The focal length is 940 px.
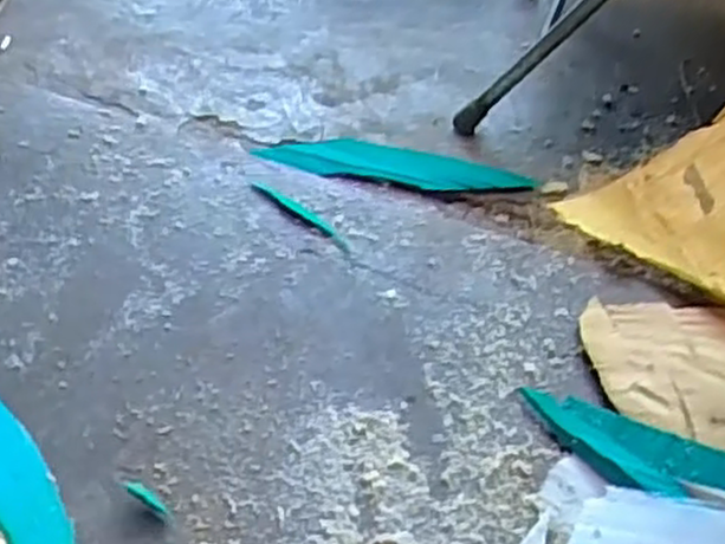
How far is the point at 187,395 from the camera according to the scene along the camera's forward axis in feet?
2.524

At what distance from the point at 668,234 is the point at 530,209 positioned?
0.181 meters

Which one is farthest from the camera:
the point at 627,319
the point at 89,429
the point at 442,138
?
the point at 442,138

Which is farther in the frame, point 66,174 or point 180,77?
point 180,77

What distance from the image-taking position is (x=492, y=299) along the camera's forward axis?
2.791 feet

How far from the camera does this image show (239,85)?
1.277 meters

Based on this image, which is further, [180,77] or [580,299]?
[180,77]

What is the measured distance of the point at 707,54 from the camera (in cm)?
131.1

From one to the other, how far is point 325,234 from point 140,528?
1.084 ft

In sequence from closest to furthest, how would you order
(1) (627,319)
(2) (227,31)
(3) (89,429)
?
(3) (89,429) → (1) (627,319) → (2) (227,31)

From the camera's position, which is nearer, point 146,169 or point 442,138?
point 146,169

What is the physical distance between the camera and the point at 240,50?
4.339 ft

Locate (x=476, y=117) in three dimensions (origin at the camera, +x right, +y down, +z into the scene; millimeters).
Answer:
(143, -195, 1188)

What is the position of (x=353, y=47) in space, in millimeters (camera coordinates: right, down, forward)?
(-14, -324, 1351)

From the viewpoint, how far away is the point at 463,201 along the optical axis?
1143mm

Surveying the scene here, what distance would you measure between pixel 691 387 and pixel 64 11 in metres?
0.957

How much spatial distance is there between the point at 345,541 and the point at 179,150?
18.23 inches

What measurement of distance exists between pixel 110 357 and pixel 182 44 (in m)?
0.656

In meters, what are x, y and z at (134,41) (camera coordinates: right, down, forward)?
(-0.317, -0.320, 1.292)

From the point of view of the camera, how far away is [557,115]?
1248mm

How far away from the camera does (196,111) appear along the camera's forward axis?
1.235 metres

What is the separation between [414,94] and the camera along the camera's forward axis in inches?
49.64
